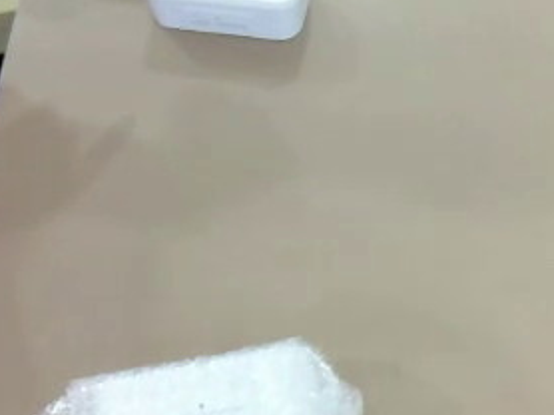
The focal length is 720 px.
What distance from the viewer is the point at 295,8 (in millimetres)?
588

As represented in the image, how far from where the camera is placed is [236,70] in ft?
1.971

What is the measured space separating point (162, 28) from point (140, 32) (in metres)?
0.020

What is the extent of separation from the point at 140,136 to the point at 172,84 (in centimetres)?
5.5

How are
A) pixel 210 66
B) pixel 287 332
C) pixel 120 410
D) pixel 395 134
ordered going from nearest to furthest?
pixel 120 410, pixel 287 332, pixel 395 134, pixel 210 66

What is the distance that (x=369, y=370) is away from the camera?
479 mm

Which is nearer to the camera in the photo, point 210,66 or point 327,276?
point 327,276

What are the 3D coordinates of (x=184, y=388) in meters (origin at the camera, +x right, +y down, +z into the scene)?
(-0.053, 0.104, 0.406)

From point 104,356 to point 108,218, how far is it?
109 millimetres

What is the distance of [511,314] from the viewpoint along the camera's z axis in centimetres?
48.8

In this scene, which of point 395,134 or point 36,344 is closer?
point 36,344

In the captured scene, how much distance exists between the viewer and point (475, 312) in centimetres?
49.1

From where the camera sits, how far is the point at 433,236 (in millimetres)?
519

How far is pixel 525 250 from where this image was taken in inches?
20.01

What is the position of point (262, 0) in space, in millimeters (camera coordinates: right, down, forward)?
(-11, -168, 574)

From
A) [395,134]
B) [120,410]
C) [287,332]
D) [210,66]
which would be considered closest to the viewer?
[120,410]

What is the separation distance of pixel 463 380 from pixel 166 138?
0.295 meters

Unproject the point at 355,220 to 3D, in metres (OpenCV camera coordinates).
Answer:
(0.058, 0.009, 0.530)

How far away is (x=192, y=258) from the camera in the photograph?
52.8 centimetres

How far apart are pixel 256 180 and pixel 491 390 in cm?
23.2

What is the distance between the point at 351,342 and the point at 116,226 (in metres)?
0.199

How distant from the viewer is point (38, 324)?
20.26 inches

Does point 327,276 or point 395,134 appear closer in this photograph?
point 327,276
